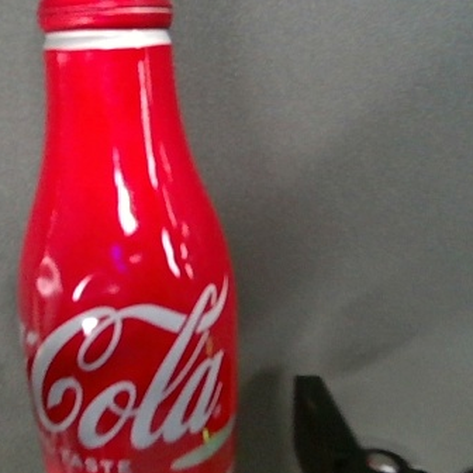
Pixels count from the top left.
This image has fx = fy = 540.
In this wrist-cam shot, should you move up or down to point straight at the bottle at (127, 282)?
=> up
